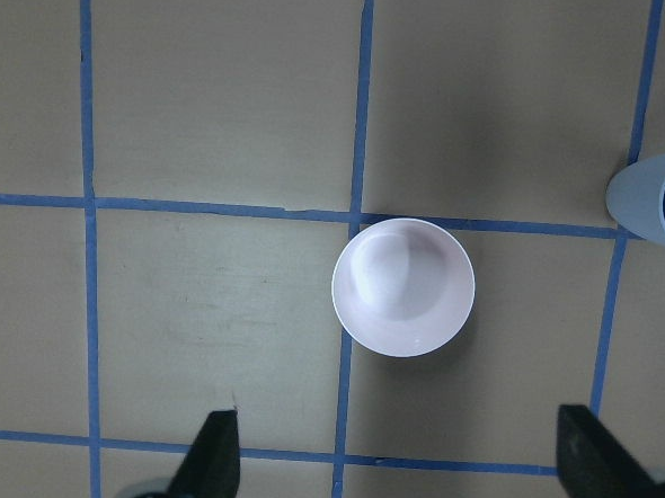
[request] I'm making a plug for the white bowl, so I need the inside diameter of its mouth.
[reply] Approx. 108 mm
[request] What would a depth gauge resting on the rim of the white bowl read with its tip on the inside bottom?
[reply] Approx. 42 mm
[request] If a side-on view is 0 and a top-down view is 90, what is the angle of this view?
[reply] Approx. 78°
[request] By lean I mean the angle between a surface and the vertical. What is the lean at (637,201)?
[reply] Approx. 4°
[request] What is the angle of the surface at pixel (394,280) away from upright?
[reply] Approx. 89°
